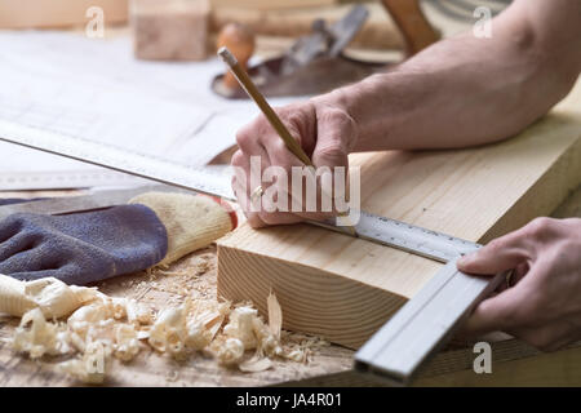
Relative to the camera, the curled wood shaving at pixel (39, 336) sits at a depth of 37.2 inches.
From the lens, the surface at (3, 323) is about 38.8 inches away.
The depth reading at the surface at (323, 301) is 38.5 inches.
